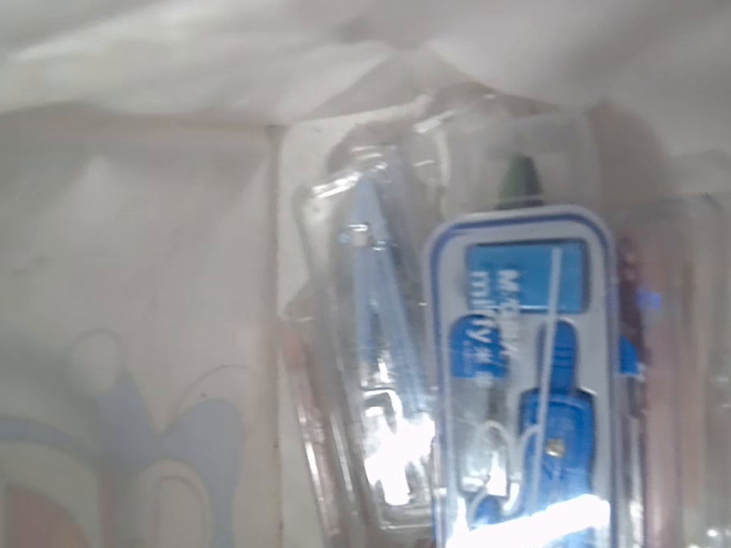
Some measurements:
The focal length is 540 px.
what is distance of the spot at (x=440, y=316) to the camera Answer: 17.8 centimeters
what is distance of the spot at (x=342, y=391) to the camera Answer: 22.1 centimeters
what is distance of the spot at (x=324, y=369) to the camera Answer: 22.3 centimeters
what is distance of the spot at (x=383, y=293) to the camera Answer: 20.7 centimeters
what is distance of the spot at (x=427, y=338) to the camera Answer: 18.4 centimeters
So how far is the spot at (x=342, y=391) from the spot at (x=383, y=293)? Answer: 4.4 centimeters
